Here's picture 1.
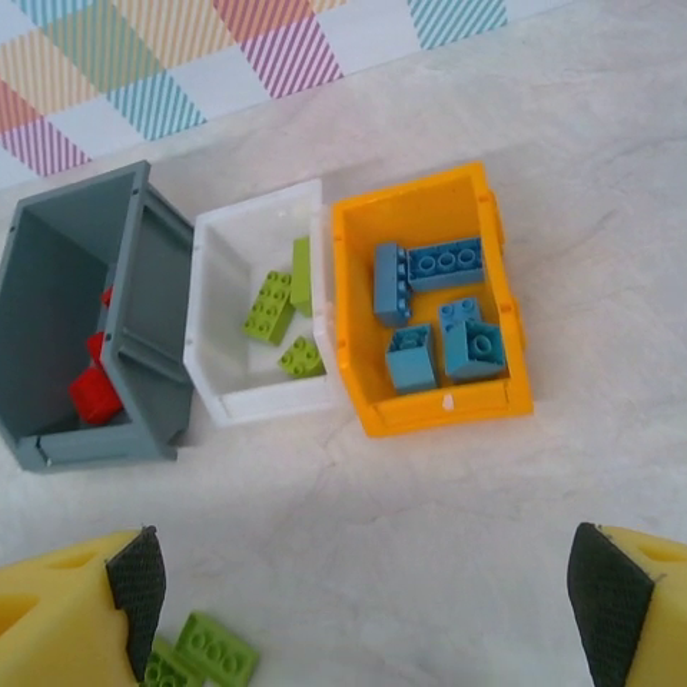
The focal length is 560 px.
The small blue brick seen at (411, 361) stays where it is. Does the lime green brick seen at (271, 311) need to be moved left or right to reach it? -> Right
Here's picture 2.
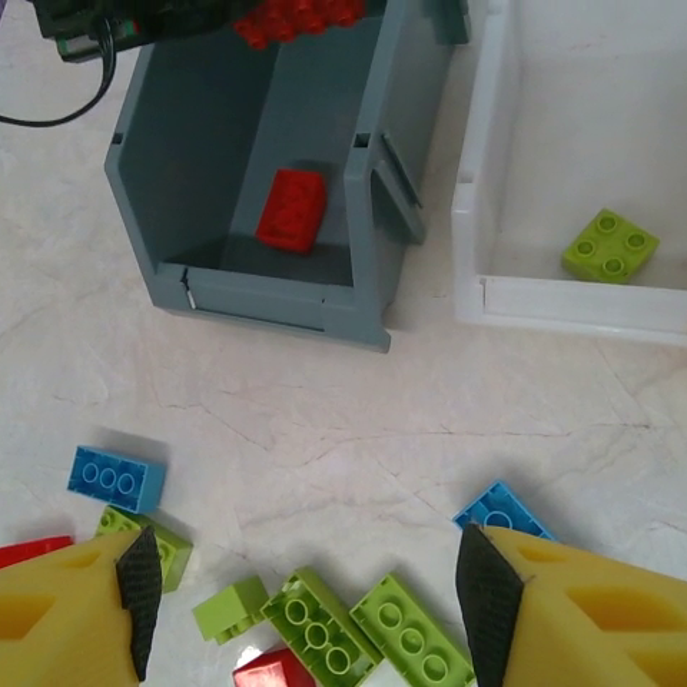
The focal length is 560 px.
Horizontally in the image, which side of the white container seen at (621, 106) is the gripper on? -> Left
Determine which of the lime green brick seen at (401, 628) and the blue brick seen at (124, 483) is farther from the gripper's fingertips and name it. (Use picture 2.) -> The blue brick
